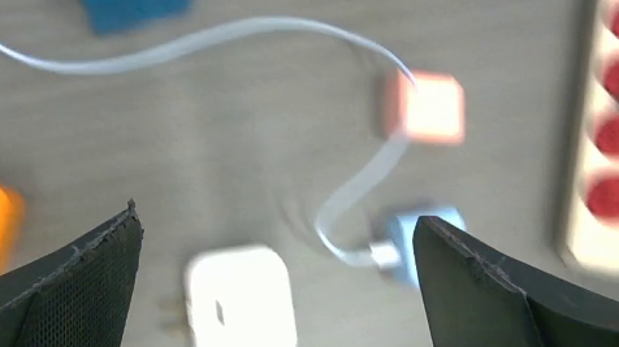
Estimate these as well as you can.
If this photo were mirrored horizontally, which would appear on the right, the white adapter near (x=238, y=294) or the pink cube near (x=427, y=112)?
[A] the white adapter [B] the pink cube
[A]
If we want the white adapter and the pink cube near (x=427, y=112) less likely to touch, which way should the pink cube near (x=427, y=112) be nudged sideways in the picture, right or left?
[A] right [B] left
[A]
